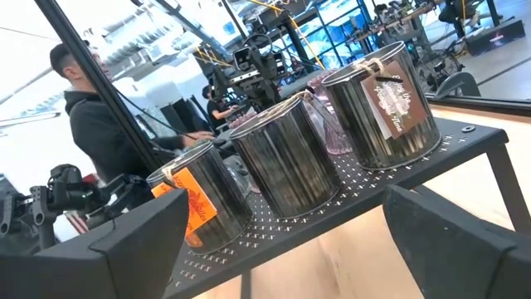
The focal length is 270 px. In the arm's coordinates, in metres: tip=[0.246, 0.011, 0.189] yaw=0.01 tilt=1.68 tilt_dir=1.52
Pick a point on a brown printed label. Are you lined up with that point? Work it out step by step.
Brown printed label: at (393, 95)
Where the gripper would land, going straight down: below the image
Offset right in the image ≈ 0.095 m
Offset up in the image ≈ 0.103 m
Image right, in the arm's axes = (cos(yaw), sin(yaw)) = (cos(0.01), sin(0.01)) = (1.000, 0.010)
Image up, in the arm's axes = (-sin(yaw), cos(yaw)) = (-0.010, 1.000)
Move = offset right * image right + offset up * image up = 0.095 * (1.000, 0.010) + 0.103 * (-0.010, 1.000) = (0.094, 0.104) m
Goal = tip + move = (0.246, 0.011) + (0.094, 0.104) = (0.340, 0.115) m
Distance to move = sqrt(0.094^2 + 0.104^2) = 0.140 m
Lined up (within 0.02 m)? 0.140 >= 0.02, so no
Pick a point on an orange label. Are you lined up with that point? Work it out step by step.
Orange label: at (203, 211)
Where the gripper would land, going straight down: below the image
Offset right in the image ≈ -0.085 m
Offset up in the image ≈ 0.116 m
Image right, in the arm's axes = (cos(yaw), sin(yaw)) = (cos(0.01), sin(0.01)) = (1.000, 0.010)
Image up, in the arm's axes = (-sin(yaw), cos(yaw)) = (-0.010, 1.000)
Move = offset right * image right + offset up * image up = -0.085 * (1.000, 0.010) + 0.116 * (-0.010, 1.000) = (-0.086, 0.115) m
Goal = tip + move = (0.246, 0.011) + (-0.086, 0.115) = (0.160, 0.126) m
Distance to move = sqrt((-0.086)^2 + 0.115^2) = 0.144 m
Lined up (within 0.02 m)? 0.144 >= 0.02, so no
